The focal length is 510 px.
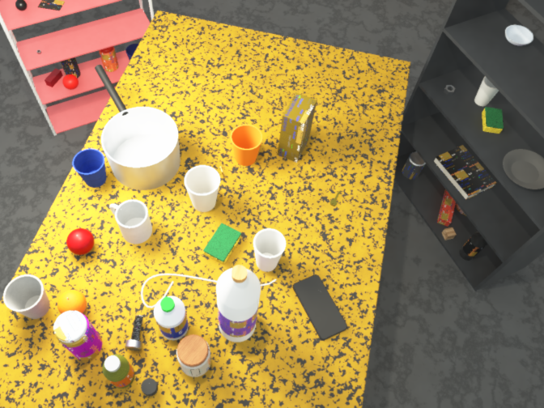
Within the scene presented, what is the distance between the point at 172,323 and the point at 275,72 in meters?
0.902

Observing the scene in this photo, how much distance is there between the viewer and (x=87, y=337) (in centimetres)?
104.5

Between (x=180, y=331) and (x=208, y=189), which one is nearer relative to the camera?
(x=180, y=331)

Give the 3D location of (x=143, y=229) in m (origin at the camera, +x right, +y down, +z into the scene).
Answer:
(-0.320, 0.063, 1.251)

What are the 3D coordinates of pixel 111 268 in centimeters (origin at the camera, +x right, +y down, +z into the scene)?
(-40.2, 16.1, 125.4)

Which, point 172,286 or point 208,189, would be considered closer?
point 172,286

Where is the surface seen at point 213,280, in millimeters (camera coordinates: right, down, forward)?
(-146, 190, 1255)

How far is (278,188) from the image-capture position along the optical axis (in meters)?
1.410

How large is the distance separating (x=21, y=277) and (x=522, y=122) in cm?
165.2

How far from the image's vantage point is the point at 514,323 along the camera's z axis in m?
1.974

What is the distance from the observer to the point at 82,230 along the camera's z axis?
1.235 metres

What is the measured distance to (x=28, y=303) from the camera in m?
1.189

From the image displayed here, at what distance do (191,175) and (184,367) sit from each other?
481 mm

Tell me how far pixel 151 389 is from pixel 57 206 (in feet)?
1.829

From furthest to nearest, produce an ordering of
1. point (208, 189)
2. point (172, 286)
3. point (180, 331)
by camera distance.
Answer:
point (208, 189), point (172, 286), point (180, 331)

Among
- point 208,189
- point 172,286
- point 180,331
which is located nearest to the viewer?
point 180,331

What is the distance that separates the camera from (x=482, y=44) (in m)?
1.638

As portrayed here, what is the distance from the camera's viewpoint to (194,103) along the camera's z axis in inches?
60.86

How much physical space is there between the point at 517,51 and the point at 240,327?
4.067 feet

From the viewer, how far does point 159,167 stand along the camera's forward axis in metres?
1.311

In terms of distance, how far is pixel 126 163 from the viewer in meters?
1.412

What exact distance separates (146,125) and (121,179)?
18.3 cm
